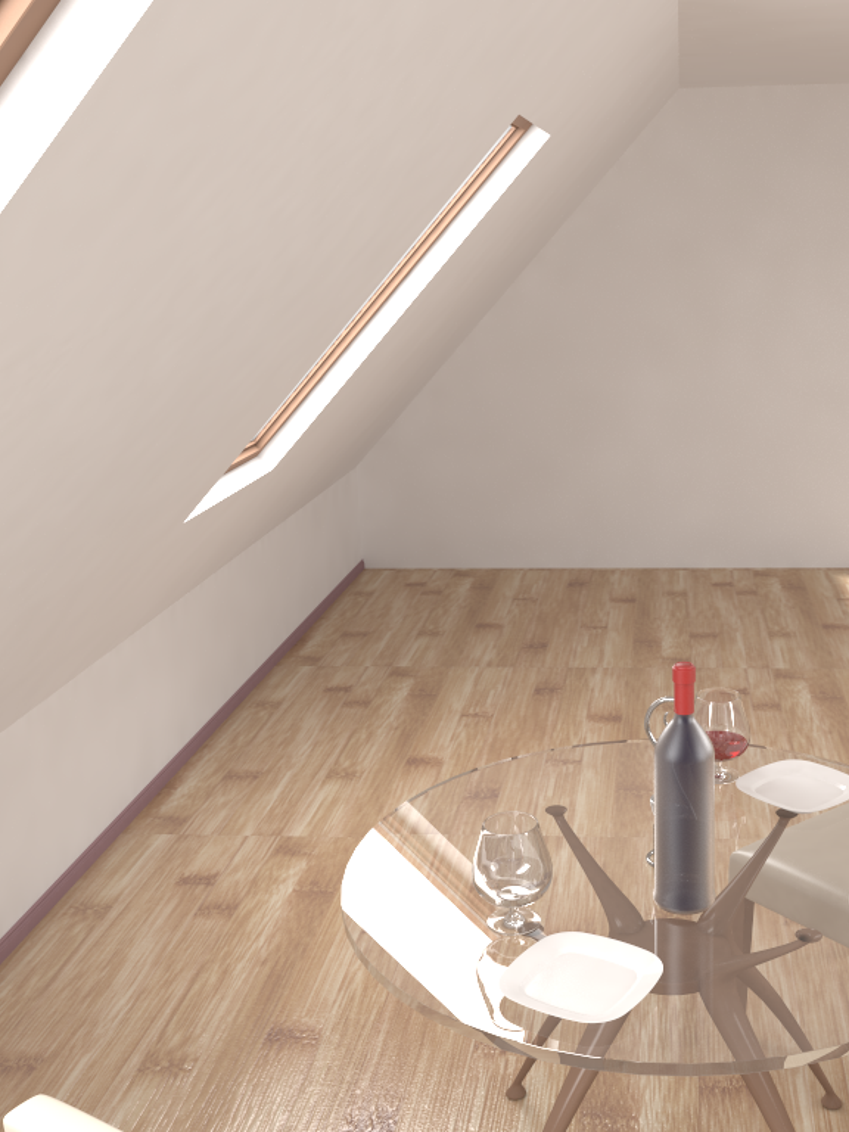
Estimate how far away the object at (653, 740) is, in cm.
237.7
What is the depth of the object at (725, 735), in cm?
276.8
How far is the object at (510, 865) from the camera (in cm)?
219.8
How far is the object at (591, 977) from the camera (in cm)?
202.5
